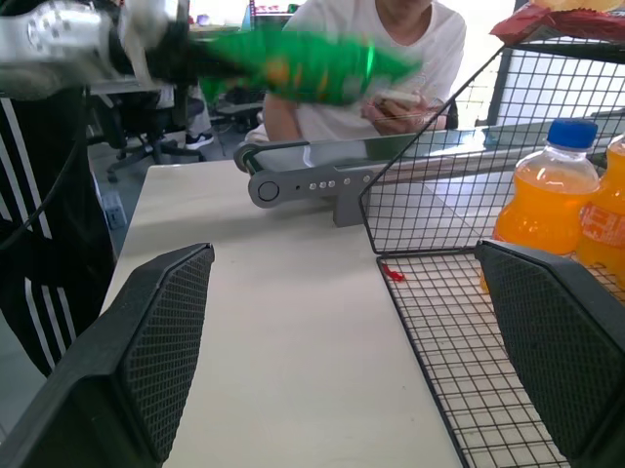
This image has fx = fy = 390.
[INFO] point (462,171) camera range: 19 inches
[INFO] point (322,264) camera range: 15 inches
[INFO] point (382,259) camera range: 16 inches
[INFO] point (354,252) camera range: 16 inches
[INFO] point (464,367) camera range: 11 inches
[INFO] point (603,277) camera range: 13 inches
